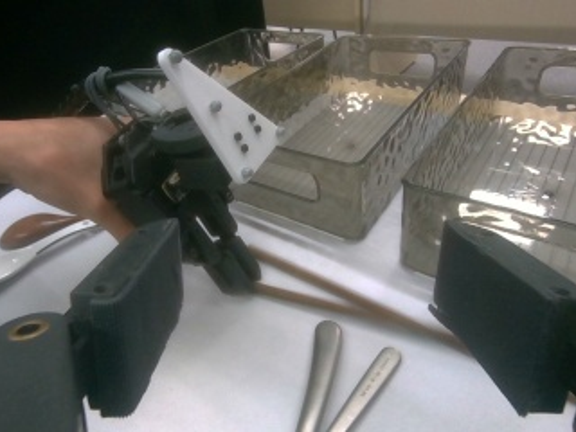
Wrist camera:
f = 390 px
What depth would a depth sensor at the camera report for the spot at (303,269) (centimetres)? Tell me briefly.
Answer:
About 30.6 cm.
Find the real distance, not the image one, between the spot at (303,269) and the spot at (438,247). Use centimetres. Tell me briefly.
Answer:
10.0 cm or so.
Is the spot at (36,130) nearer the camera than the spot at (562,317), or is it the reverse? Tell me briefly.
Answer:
Looks like the spot at (562,317).
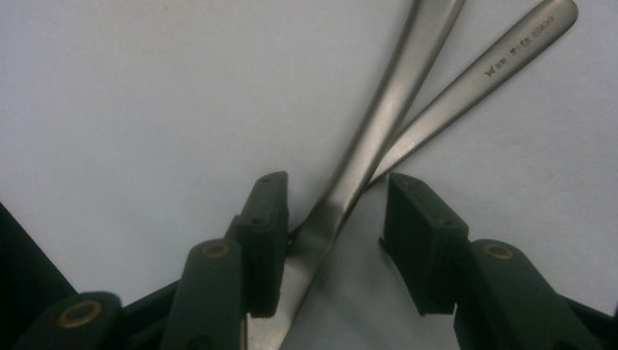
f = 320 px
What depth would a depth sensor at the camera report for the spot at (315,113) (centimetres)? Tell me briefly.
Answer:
About 11.4 cm.
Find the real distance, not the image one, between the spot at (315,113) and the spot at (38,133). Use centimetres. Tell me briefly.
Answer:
10.9 cm or so.
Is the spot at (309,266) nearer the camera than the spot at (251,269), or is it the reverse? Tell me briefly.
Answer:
Looks like the spot at (251,269).
